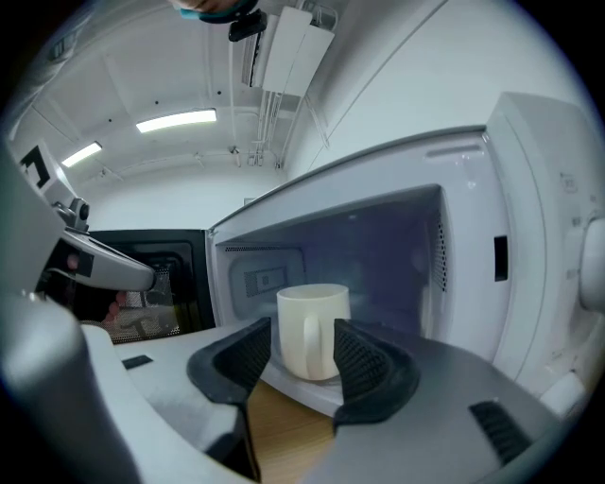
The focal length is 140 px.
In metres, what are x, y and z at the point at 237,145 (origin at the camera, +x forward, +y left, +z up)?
(2.255, 1.234, 1.945)

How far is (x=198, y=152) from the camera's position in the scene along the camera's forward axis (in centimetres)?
206.3

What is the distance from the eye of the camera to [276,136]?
7.428 ft

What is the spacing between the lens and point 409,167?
0.209ft

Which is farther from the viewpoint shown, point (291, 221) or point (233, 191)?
point (233, 191)

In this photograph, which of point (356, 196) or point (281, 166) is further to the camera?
point (281, 166)

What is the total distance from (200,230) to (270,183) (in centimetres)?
300.8

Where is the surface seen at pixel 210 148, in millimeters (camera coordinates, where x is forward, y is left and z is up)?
(2131, 1754, 1869)

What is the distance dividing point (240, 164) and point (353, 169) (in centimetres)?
332.5

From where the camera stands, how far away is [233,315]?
8.87 inches

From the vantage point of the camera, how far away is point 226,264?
227mm

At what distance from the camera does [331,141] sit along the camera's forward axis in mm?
1246

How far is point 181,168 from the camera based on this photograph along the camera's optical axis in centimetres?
227.6

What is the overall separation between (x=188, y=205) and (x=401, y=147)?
131.14 inches

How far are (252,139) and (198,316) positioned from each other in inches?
121.95

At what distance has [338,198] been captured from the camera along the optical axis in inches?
3.60

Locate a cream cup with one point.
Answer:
(312, 331)

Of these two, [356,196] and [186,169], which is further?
[186,169]
